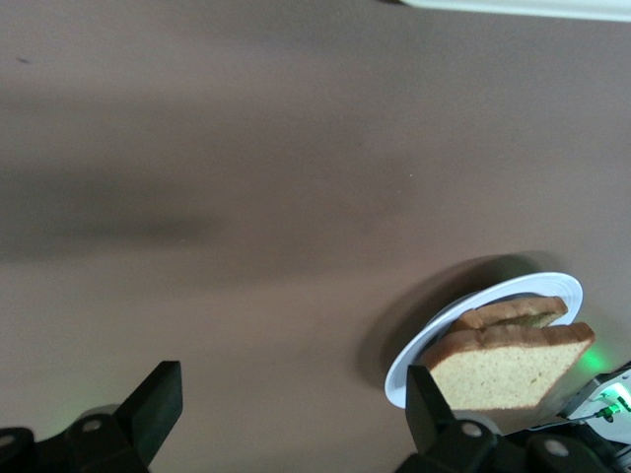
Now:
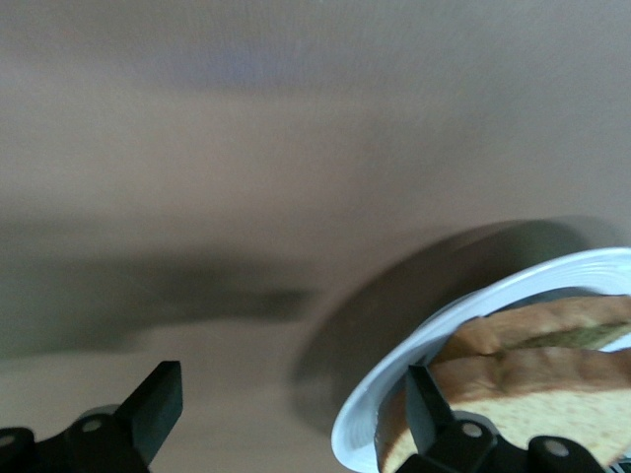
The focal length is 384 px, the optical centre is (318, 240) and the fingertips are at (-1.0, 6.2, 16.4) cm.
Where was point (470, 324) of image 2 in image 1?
[468, 313]
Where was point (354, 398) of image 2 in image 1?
[398, 360]
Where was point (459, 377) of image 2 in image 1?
[461, 339]
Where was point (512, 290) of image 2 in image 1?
[491, 294]
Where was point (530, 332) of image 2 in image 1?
[500, 317]
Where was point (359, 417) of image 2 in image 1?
[402, 367]
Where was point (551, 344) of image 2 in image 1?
[511, 323]
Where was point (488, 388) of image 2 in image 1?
[476, 345]
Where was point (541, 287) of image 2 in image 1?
[507, 293]
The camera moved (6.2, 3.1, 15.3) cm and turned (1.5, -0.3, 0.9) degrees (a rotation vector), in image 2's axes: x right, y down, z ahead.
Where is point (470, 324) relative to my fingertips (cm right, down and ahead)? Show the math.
In image 1: (468, 313)
Lens distortion: small
Without the rotation = (468, 313) rotated by (-1.5, 0.3, -0.9) degrees = (472, 321)
Parallax in y = 321 − 324 = -3 px, too small to triangulate
Estimated depth ≈ 18.0 cm
Right of the camera = (x − centre x) × depth ÷ focal length = (470 − 318) × 18.0 ÷ 384 = 7.1 cm
Down from the camera = (y − centre y) × depth ÷ focal length = (324 − 240) × 18.0 ÷ 384 = 3.9 cm
From the fingertips = (right, down, depth) − fingertips = (7.1, 3.9, 18.0) − (-1.0, 6.2, 16.4) = (8.1, -2.3, 1.6) cm
Is that point where the fingertips would close? no
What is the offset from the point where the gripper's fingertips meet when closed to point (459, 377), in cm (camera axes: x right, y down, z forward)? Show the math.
In image 1: (461, 339)
Lens distortion: small
Without the rotation = (461, 339) rotated by (-1.5, 0.3, -0.9) degrees = (466, 348)
Parallax in y = 348 − 377 = -29 px
Pixels from centre = 348 − 240 = 108 px
Depth = (focal length × move down − pixels from centre × move ahead) ÷ parallax = (384 × 3.1 − 108 × 15.3) ÷ (-29) = (1190.4 − 1652.4) ÷ (-29) = -462 ÷ (-29) = 15.9 cm
Right of the camera = (x − centre x) × depth ÷ focal length = (459 − 318) × 15.9 ÷ 384 = 5.8 cm
Down from the camera = (y − centre y) × depth ÷ focal length = (377 − 240) × 15.9 ÷ 384 = 5.7 cm
From the fingertips = (right, down, depth) − fingertips = (5.8, 5.7, 15.9) − (-1.0, 6.2, 16.4) = (6.8, -0.5, -0.5) cm
Is that point where the fingertips would close? no
